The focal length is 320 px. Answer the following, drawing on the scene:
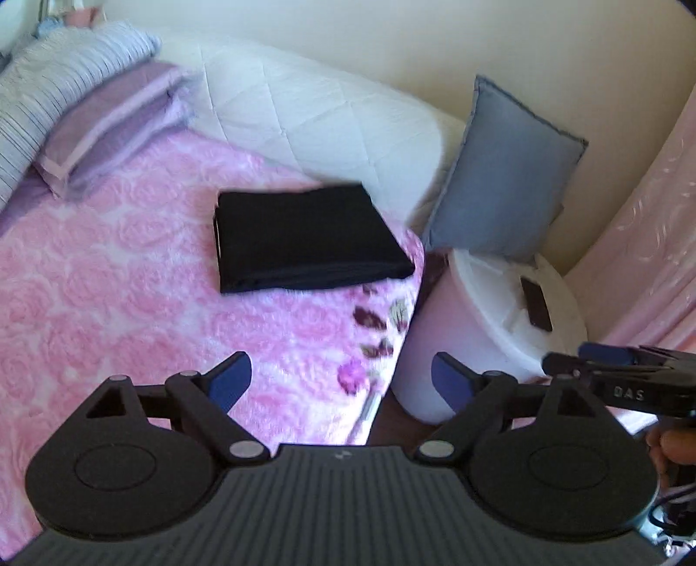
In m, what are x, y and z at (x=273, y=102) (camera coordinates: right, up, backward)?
(-0.170, 0.418, -0.639)

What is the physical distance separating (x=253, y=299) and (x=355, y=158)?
1.265 ft

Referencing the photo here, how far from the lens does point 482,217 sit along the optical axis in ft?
2.183

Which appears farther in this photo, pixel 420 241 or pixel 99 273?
pixel 420 241

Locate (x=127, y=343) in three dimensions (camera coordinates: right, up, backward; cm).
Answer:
(-32.9, -8.4, -39.6)

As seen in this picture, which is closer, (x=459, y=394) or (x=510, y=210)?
(x=459, y=394)

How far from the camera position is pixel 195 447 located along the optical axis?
5.9 cm

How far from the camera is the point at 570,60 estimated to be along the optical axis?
49.4 cm

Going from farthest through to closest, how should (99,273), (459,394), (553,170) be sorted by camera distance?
(553,170)
(99,273)
(459,394)

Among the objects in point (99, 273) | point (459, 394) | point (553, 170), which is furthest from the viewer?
point (553, 170)

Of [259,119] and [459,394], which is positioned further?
[259,119]

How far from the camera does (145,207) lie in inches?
22.23

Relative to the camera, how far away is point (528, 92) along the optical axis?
595 mm

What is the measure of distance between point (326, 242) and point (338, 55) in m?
0.495

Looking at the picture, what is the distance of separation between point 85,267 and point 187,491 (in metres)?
0.593

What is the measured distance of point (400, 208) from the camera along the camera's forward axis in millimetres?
724

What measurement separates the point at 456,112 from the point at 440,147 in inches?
6.14

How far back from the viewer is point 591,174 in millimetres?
662

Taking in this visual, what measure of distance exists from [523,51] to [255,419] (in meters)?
0.916

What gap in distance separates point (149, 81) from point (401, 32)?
23.83 inches

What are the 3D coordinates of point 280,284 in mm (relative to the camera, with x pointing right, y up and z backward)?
(-110, 5, -521)

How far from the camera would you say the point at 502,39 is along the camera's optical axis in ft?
1.732

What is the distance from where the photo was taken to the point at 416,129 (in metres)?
0.636
